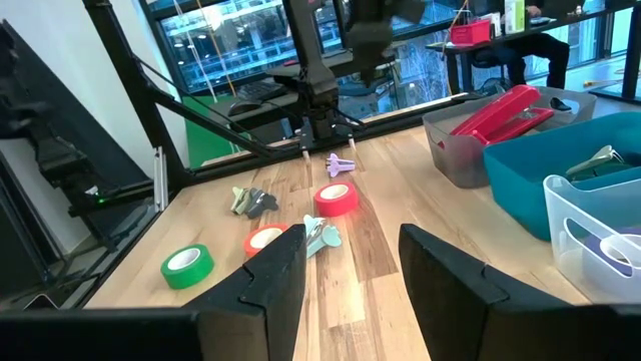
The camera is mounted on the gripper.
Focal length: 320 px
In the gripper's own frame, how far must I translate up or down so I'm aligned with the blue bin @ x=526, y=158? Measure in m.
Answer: 0.060 meters down
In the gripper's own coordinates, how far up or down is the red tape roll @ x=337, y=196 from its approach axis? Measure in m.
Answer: 0.138 meters down
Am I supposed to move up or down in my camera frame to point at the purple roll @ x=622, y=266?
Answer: Down
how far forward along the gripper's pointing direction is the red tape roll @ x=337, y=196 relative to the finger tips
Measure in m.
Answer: About 0.356 meters
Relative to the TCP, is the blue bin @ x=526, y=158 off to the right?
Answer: Yep
